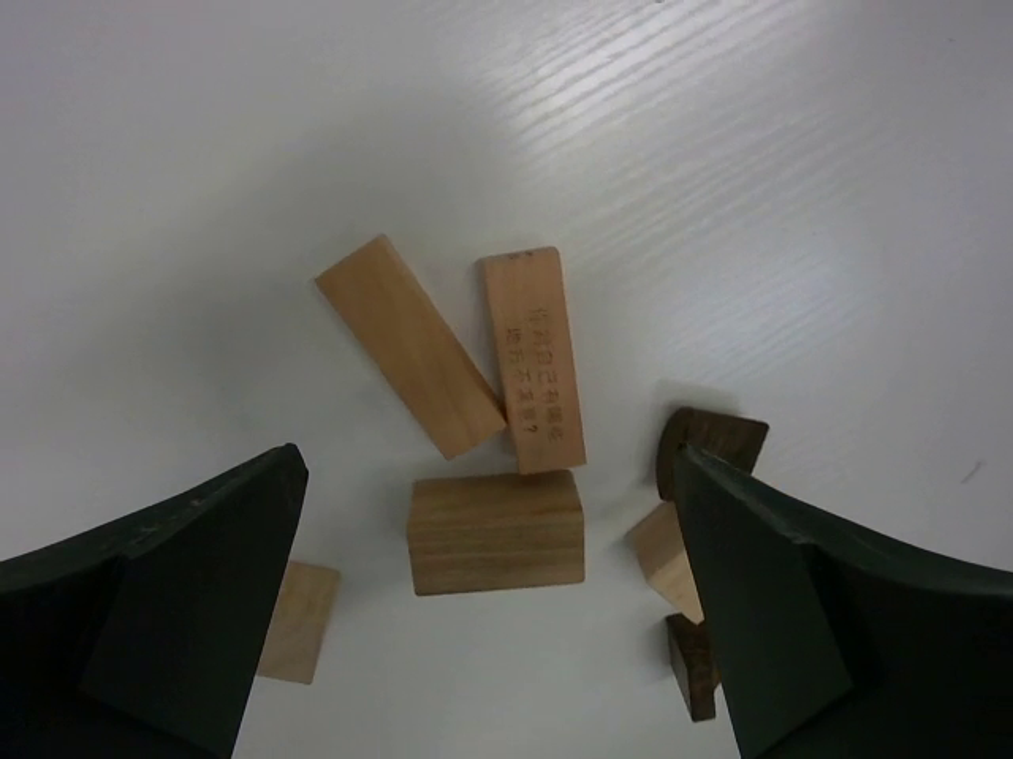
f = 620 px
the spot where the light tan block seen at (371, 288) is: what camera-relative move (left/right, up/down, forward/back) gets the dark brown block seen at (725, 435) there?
Left: 4.6 inches, then up: 1.9 inches, then back: 0.9 inches.
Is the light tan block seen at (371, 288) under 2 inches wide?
Yes.
